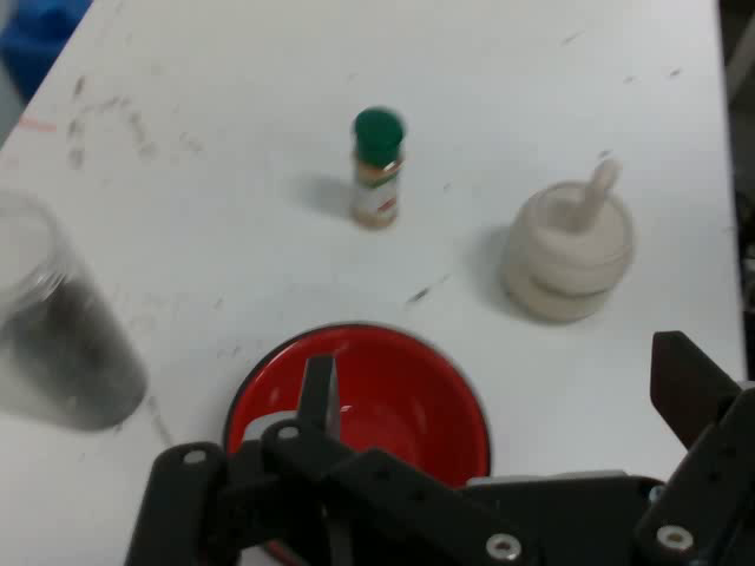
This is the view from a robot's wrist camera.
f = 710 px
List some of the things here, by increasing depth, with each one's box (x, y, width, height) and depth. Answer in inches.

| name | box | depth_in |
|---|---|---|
| clear glass jar | [0, 192, 146, 237] | 14.3 |
| red bowl | [224, 324, 267, 163] | 18.3 |
| spice bottle | [352, 107, 53, 122] | 18.8 |
| blue object | [0, 0, 91, 101] | 29.6 |

